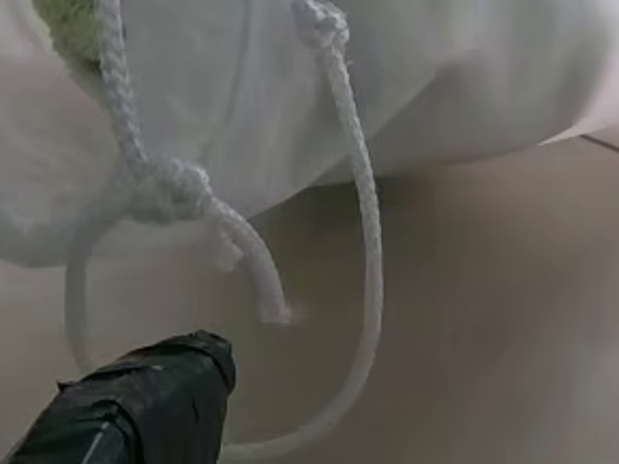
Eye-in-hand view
Prompt: depth of the spot at pixel <607, 71>
(in centimetres) Return JSON.
Response: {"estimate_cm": 21}

Prompt: Of the spot at pixel <596, 236> and the spot at pixel <590, 366>, which one is farther from the camera? Return JSON.
Response: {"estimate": "spot at pixel <596, 236>"}

Prompt: the spot at pixel <549, 187> further from lens than the spot at pixel <605, 60>
Return JSON.
Response: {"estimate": true}

Prompt: 10 centimetres: is the spot at pixel <553, 26> farther than that from the camera? Return JSON.
Response: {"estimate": true}

Prompt: Could you estimate how far the spot at pixel <180, 373> is from the camera, in centimetres? Return JSON.
Response: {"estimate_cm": 9}

